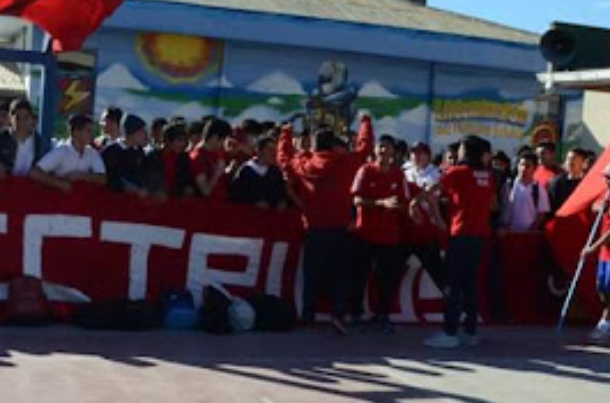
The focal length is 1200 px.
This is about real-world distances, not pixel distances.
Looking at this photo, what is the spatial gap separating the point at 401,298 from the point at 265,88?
18799 millimetres

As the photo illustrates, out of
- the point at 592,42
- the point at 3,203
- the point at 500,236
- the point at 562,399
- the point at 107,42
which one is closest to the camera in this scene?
the point at 562,399

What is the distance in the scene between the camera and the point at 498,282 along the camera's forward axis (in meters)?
13.7

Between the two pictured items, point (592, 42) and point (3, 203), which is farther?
point (592, 42)

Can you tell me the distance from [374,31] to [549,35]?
45.4ft

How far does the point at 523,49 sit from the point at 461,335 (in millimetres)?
22858

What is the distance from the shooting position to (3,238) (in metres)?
11.5

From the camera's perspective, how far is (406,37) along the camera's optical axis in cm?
3257

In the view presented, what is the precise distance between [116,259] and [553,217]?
205 inches

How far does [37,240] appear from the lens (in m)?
11.5

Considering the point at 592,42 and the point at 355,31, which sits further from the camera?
the point at 355,31

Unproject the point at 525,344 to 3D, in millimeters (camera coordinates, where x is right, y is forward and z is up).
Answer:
(2264, 12198, -1463)

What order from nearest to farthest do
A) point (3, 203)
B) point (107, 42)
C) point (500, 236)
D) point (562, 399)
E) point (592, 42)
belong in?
point (562, 399) < point (3, 203) < point (500, 236) < point (592, 42) < point (107, 42)

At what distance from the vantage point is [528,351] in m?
11.8

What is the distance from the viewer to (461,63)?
33468 mm

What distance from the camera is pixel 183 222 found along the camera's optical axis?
12117mm

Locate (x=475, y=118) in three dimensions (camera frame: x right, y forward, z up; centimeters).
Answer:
(485, 3421, 235)

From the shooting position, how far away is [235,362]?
10.2m

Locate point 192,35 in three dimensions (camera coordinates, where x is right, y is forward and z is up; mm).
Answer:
(-2829, 30339, 4149)

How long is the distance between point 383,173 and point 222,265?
75.1 inches

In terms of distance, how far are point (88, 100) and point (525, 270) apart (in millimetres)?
19272

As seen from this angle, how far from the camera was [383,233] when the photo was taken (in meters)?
12.0

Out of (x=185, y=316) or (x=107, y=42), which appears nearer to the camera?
(x=185, y=316)
